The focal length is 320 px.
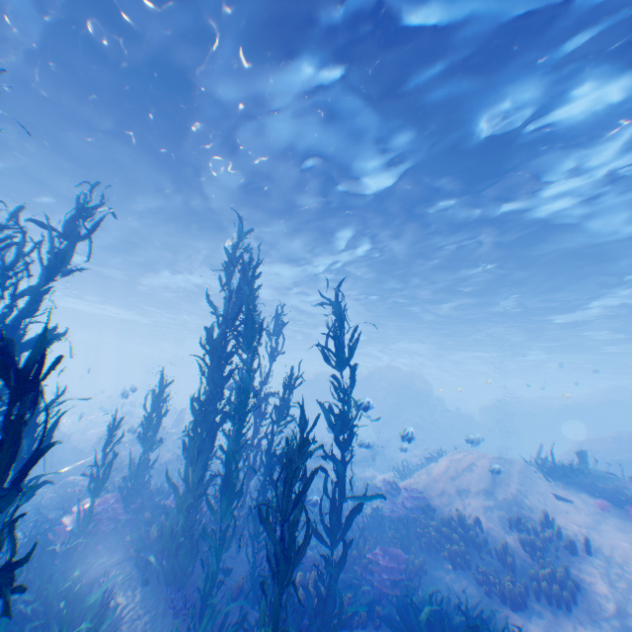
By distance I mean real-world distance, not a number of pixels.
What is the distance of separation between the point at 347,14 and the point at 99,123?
8637 mm

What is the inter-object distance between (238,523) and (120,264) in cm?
2013

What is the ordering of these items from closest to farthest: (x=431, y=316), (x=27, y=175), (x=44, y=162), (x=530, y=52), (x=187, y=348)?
(x=530, y=52), (x=44, y=162), (x=27, y=175), (x=431, y=316), (x=187, y=348)

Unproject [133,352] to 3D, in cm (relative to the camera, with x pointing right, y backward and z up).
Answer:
(-4328, -7506, -856)

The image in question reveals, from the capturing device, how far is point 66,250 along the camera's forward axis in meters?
6.46

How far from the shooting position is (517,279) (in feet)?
58.3

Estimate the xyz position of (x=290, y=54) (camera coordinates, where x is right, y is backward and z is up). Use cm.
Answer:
(-62, -773, 639)

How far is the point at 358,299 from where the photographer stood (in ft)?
77.7

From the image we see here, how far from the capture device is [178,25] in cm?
738

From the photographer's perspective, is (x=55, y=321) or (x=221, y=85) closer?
(x=221, y=85)

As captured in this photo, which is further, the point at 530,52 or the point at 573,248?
the point at 573,248

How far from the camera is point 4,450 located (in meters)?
2.88

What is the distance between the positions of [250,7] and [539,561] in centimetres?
1497

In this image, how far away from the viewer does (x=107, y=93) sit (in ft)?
30.6

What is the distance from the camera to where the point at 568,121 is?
8578 mm

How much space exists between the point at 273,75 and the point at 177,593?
12004mm

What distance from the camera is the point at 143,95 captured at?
924 centimetres

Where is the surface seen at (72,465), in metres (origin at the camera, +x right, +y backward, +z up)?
(-10.85, -14.09, -6.67)

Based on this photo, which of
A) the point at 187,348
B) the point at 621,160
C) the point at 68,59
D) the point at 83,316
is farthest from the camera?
the point at 187,348

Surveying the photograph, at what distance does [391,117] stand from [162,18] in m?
6.07

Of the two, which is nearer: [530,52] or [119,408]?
[530,52]

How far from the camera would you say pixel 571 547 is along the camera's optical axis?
8594mm

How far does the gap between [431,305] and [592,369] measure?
973 cm
